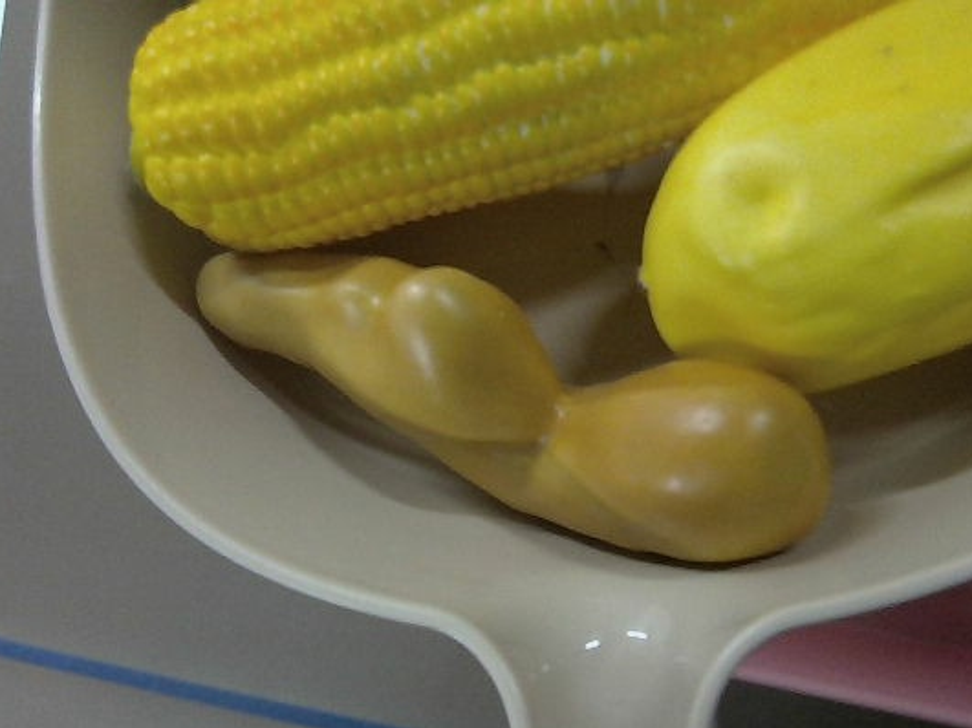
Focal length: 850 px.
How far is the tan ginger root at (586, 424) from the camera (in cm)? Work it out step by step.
Real size ≈ 12.2 cm
Edges: (198, 291), (826, 506)
Apparent size = √((826 - 198)² + (506 - 291)²) = 664 px
Depth = focal length × real size / apparent size = 850 × 12.2 / 664 = 15.6 cm
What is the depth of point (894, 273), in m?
0.119
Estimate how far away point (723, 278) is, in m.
0.127
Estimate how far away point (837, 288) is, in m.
0.121
